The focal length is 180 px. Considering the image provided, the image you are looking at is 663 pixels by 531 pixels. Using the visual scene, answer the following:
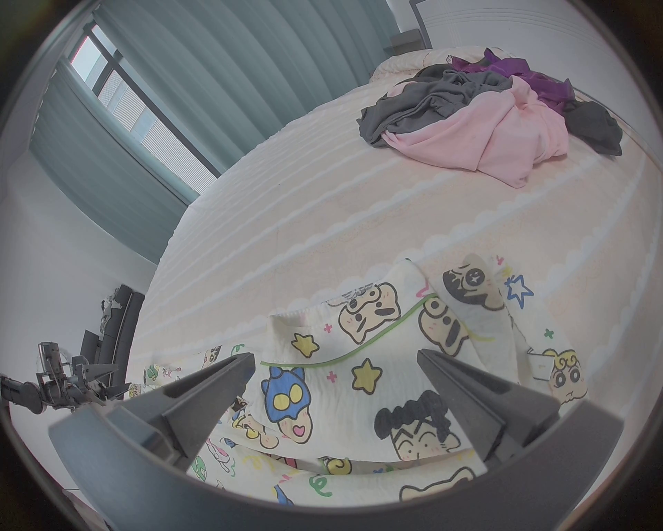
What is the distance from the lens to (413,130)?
7.61 inches

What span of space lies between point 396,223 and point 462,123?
147mm

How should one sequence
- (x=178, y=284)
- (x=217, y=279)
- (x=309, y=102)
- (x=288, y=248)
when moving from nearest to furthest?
(x=288, y=248)
(x=217, y=279)
(x=178, y=284)
(x=309, y=102)

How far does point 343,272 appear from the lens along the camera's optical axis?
17.4 cm

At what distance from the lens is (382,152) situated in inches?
10.03

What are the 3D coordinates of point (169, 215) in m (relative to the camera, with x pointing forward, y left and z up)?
(1.451, 1.717, 0.532)

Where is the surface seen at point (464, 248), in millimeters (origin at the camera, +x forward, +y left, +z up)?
(130, -115, 15)

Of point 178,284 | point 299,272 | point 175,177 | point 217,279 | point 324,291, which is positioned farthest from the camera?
point 175,177

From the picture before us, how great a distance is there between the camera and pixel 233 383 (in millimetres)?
68

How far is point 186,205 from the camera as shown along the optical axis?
1413 millimetres

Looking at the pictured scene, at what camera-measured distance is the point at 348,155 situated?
298 mm

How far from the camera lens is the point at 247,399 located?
0.451 feet

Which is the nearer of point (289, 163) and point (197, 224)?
point (289, 163)

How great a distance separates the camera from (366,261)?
0.169 meters

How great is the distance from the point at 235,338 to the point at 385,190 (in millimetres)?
262

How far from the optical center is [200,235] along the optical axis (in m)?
0.494

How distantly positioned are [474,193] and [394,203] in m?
0.090

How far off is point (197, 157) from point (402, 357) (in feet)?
6.171

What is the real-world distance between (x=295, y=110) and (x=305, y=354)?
1558 mm

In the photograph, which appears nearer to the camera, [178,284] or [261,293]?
[261,293]

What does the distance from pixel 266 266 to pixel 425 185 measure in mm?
228

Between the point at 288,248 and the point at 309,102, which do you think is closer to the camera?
the point at 288,248

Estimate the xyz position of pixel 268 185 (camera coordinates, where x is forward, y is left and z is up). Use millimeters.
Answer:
(402, 153, 196)
